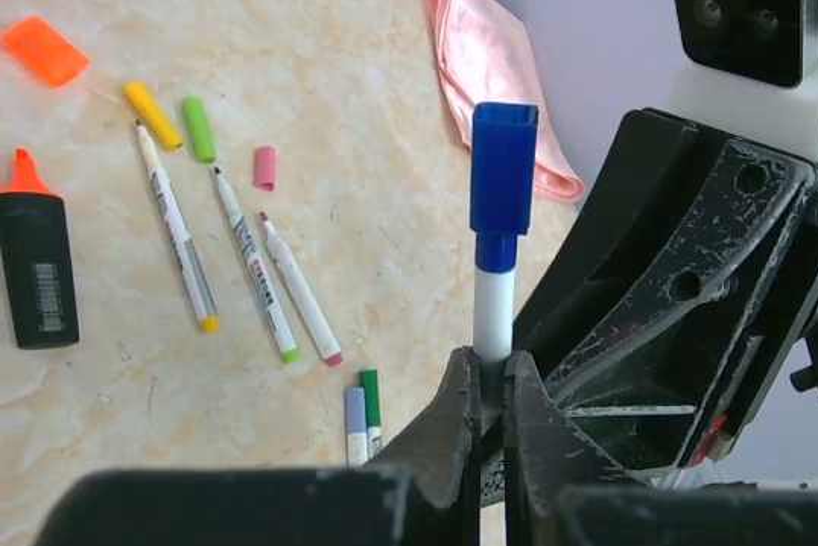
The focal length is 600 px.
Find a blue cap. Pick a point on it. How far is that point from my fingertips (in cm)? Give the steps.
Where the fingertips would meet: at (498, 366), depth ≈ 14.9 cm
Blue cap: at (505, 128), depth ≈ 10.8 cm
Forward = object depth - fingertip depth = 10.8 - 14.9 = -4.1 cm
Right of the fingertips ≈ 0.1 cm
Down from the fingertips ≈ -4.8 cm
Straight-line distance = √(forward² + right² + down²) = √((-4.1)² + 0.1² + (-4.8)²) = 6.3 cm
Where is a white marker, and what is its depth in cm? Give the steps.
Position in the image: (309, 311)
Opposite edges: (262, 213), (337, 364)
Size in the image = √((337 - 262)² + (364 - 213)²) = 169 px
Physical size ≈ 11.2 cm
Distance from the camera = focal length · physical size / size in the image = 600 · 11.2 / 169 = 39.8 cm
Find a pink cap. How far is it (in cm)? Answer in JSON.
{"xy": [265, 158], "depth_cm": 40.9}
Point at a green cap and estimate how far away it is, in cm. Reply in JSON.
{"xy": [370, 376], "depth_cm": 41.2}
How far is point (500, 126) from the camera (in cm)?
10.8
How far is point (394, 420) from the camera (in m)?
0.429
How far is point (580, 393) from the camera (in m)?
0.161
